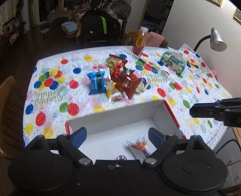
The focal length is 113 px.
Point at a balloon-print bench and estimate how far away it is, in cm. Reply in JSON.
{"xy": [196, 90], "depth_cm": 54.1}
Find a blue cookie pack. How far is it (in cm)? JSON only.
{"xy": [97, 82], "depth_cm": 38.9}
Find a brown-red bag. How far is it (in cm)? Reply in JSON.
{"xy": [128, 86], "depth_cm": 41.7}
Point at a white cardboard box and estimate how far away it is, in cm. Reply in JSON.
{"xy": [114, 119], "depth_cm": 30.2}
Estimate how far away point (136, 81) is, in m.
0.425
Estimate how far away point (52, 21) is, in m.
2.068
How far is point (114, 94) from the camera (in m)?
0.426
